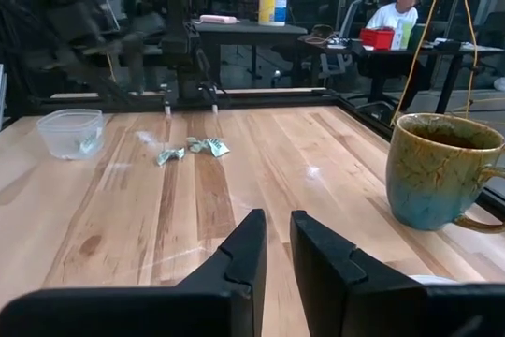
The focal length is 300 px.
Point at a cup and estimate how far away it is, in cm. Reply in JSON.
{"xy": [446, 148], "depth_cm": 27.8}
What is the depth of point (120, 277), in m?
0.28
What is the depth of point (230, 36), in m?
1.15
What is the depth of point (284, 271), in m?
0.29
